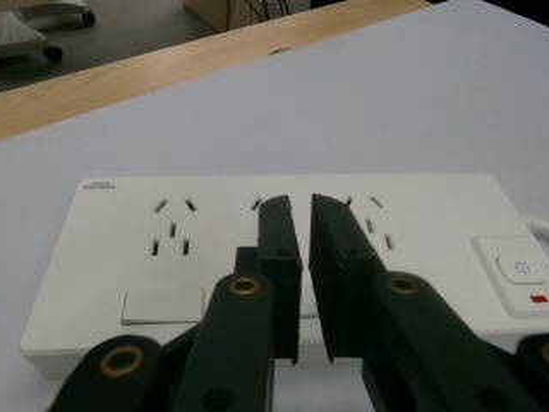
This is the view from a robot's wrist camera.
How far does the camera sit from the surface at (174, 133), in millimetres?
Depth: 240mm.

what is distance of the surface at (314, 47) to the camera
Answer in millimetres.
Around 328mm.

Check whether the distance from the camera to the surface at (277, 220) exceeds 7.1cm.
Yes.

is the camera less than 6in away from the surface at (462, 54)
No.

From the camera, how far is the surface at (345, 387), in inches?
Approximately 5.8in.

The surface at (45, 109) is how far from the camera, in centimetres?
Maybe 28.2cm.

